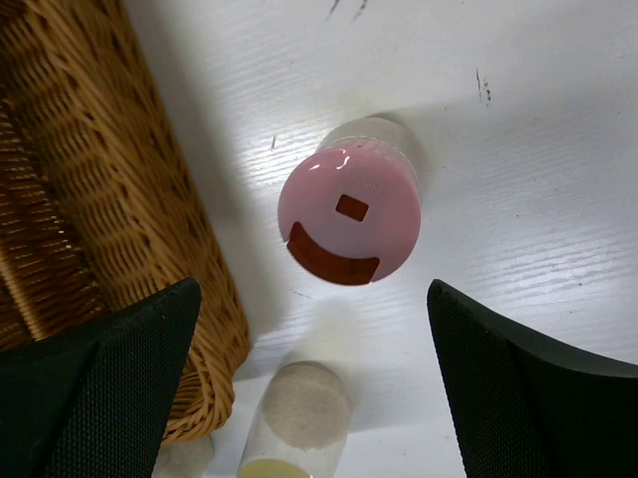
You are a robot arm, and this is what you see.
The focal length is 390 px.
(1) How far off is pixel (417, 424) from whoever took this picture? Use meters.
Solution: Close to 0.268 m.
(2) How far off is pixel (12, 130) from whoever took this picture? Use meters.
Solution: Close to 0.242 m.
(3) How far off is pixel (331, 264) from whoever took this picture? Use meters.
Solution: Close to 0.130 m.
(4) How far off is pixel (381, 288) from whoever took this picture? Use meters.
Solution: Close to 0.244 m.
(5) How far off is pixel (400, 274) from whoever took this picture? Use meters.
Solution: Close to 0.239 m.
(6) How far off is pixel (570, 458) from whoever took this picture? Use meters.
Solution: Close to 0.064 m.
